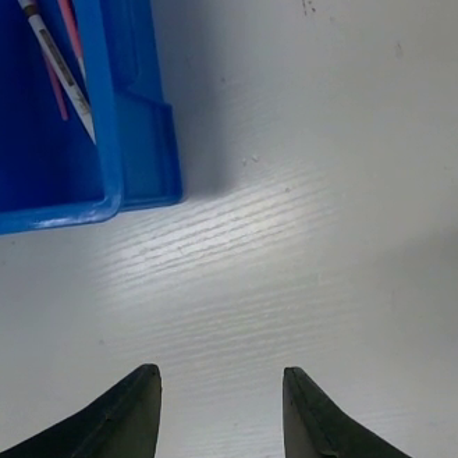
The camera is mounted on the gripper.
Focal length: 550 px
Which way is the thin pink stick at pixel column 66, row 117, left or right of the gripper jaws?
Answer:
Left
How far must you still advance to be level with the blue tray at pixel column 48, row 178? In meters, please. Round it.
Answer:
0.19 meters
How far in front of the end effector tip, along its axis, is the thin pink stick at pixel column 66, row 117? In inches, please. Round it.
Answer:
8 inches
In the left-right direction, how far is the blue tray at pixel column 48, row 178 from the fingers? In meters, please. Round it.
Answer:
Left: 0.11 meters
